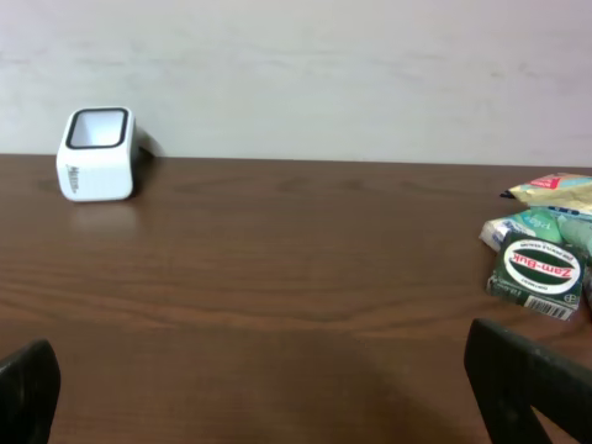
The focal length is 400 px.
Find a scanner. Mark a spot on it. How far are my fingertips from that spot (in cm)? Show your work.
Where the fingertips would meet: pixel (249, 367), depth ≈ 9.5 cm
Scanner: pixel (96, 156), depth ≈ 46.8 cm
Ahead = object depth − fingertip depth = 46.8 − 9.5 = 37.3 cm
Right of the fingertips ≈ -18.0 cm
Down from the fingertips ≈ -11.0 cm
Distance = √(ahead² + right² + down²) = √(37.3² + (-18.0)² + (-11.0)²) = 42.9 cm
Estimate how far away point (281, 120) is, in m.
0.57
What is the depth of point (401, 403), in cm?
26.5
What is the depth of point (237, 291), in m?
0.36
